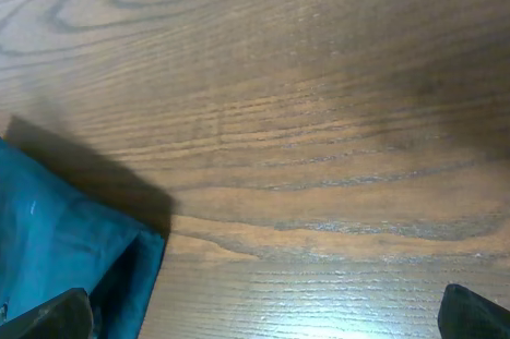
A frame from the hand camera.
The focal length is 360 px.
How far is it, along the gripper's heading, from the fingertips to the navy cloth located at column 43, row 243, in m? Approx. 0.146 meters
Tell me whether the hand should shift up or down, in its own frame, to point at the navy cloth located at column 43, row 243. Down
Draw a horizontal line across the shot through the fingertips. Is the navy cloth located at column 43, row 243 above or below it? Above
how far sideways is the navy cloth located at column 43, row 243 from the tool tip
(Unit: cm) 16.3 centimeters to the left
